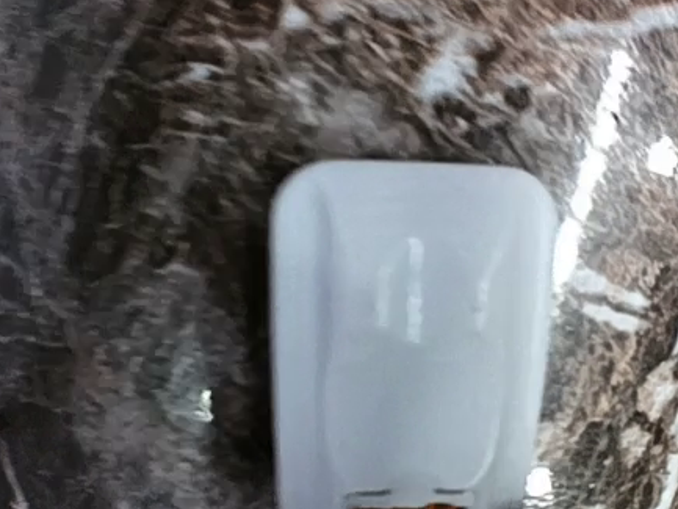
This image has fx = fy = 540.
The estimated depth of pixel column 357, row 46 from the camera is 0.10 metres.
Ranking pixel column 91, row 279 and pixel column 530, row 187 by depth, the farther comes out as pixel column 91, row 279.
Pixel column 46, row 324 and pixel column 357, row 46 are 0.09 metres apart.
The estimated depth of pixel column 157, row 72 from the camera is 0.10 metres.
Pixel column 428, row 484 appears at a camera distance of 0.09 metres.
